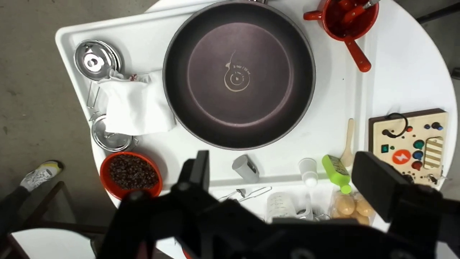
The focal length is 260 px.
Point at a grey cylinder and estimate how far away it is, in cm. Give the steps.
Pixel: (246, 169)
Opposite edges: (236, 158), (257, 182)
Size in the image = √((257 - 236)² + (182 - 158)²) = 32 px
True size ≈ 7.9 cm
Depth = focal length × true size / size in the image = 260 × 7.9 / 32 = 64.2 cm
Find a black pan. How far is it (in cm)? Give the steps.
Pixel: (238, 72)
Opposite edges: (163, 74), (314, 74)
Size in the image = 314 - 163 = 151 px
True size ≈ 30.8 cm
Depth = focal length × true size / size in the image = 260 × 30.8 / 151 = 53.0 cm
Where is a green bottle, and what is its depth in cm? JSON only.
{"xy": [335, 170], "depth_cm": 57.4}
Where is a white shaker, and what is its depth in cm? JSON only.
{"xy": [307, 170], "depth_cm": 61.9}
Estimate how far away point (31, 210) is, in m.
1.906
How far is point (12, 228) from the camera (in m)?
1.533
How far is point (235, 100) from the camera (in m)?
0.611
